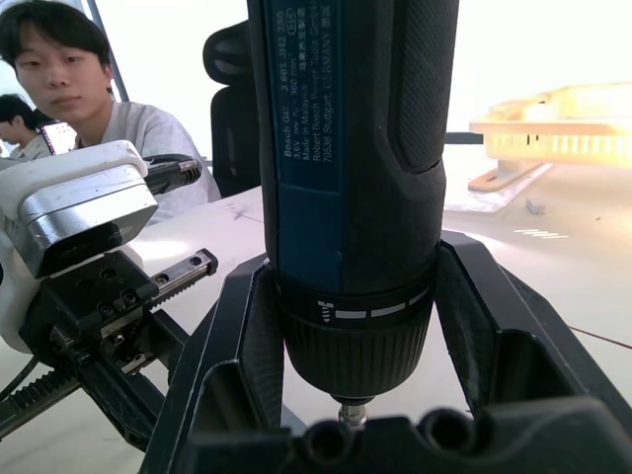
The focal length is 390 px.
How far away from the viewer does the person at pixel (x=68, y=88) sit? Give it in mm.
812 mm, roughly.
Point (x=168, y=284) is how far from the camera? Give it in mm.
Maybe 158 mm.
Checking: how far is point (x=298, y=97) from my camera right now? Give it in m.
I'd estimate 0.063 m.
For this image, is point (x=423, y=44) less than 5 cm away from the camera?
no
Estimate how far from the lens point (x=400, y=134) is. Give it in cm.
I'd estimate 6.5 cm.
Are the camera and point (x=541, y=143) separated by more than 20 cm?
yes
